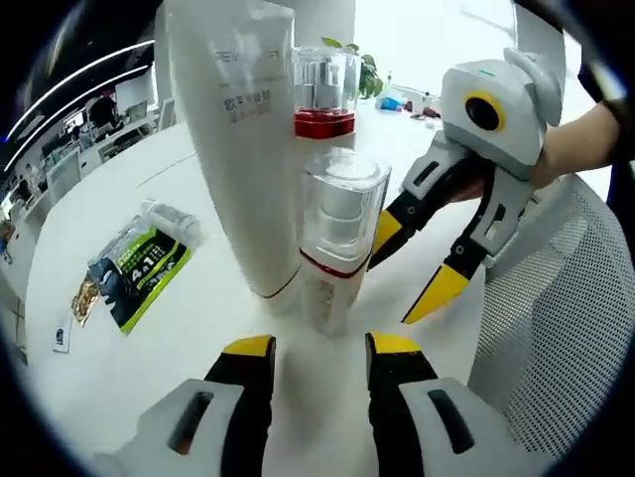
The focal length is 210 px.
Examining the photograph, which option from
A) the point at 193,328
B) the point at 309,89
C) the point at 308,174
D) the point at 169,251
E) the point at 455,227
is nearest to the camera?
the point at 308,174

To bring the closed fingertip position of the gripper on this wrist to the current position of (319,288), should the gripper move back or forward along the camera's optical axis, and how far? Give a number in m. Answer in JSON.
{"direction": "back", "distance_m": 0.026}

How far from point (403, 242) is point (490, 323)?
0.15 metres

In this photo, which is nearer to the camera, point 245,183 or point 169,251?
point 245,183

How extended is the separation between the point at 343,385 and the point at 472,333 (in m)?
0.12

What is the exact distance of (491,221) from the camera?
10.2 cm

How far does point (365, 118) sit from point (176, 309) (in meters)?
0.80

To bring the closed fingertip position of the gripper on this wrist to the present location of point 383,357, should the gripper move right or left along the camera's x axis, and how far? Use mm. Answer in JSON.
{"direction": "right", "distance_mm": 29}

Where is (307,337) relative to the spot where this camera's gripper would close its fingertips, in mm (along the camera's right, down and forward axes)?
(-8, 22, 18)

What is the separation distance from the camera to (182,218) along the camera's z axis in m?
0.19

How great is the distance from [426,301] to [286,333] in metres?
0.10

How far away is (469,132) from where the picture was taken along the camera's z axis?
0.323ft

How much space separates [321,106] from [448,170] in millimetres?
102

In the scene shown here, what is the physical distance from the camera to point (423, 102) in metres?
1.09

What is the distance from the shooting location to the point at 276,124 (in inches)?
2.89

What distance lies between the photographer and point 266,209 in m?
0.09

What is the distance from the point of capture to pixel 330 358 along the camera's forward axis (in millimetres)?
131

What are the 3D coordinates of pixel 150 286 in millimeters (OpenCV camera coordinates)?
(-170, 48, 153)

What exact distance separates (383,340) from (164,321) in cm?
17.3

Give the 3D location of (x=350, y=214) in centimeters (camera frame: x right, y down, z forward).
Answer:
(0.9, -0.8, 6.6)

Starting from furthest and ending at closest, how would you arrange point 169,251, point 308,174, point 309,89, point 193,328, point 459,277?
point 169,251 → point 193,328 → point 459,277 → point 309,89 → point 308,174

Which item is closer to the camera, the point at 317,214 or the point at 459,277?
the point at 317,214

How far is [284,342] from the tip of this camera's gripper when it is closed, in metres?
0.04

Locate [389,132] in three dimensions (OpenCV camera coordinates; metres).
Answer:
(0.207, -0.321, 0.556)

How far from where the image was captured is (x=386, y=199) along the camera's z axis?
0.907 feet

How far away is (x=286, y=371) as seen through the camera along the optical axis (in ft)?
0.40

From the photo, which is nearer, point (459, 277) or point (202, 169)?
point (202, 169)
